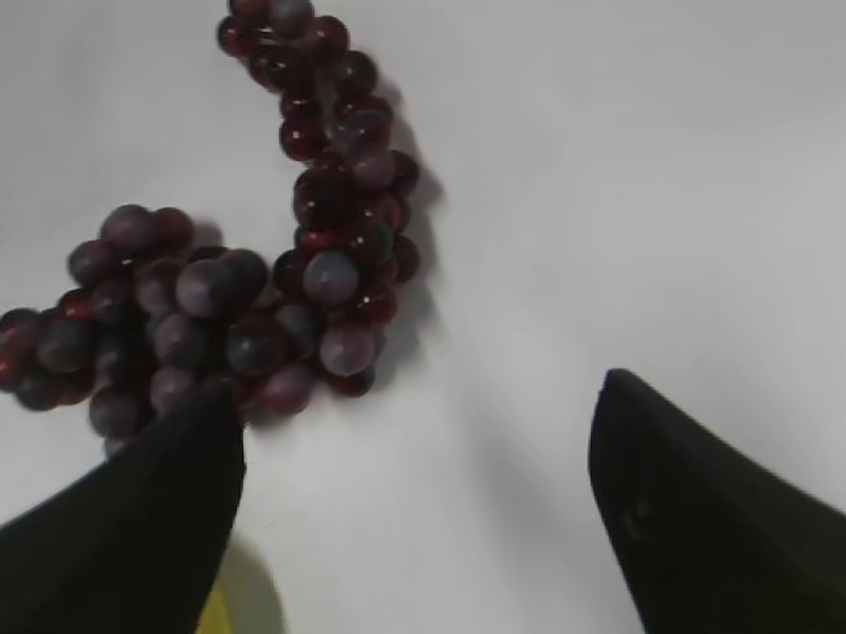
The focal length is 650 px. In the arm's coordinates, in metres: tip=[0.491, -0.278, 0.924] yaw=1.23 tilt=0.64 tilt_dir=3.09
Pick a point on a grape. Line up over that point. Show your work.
Grape: at (251, 285)
Going straight down, the gripper lands at: (484, 419)
Error right in the image ≈ -0.070 m
Error up in the image ≈ 0.044 m
Image right, in the arm's axes = (cos(yaw), sin(yaw)) = (cos(1.23), sin(1.23)) = (0.334, 0.942)
Image up, in the arm's axes = (-sin(yaw), cos(yaw)) = (-0.942, 0.334)
Move = error right * image right + error up * image up = -0.070 * (0.334, 0.942) + 0.044 * (-0.942, 0.334) = (-0.065, -0.051) m
Goal = tip + move = (0.491, -0.278) + (-0.065, -0.051) = (0.426, -0.329) m
Length of the move = sqrt((-0.065)^2 + (-0.051)^2) = 0.083 m
Lined up to begin with (within 0.02 m)? 0.083 >= 0.02, so no
